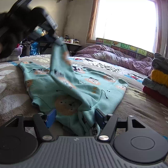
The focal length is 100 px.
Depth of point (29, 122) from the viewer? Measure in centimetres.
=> 8
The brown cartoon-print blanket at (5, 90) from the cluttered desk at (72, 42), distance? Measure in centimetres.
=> 188
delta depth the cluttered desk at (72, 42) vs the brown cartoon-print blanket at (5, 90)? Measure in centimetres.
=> 166
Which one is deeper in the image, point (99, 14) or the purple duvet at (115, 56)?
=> point (99, 14)
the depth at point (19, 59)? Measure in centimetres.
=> 51
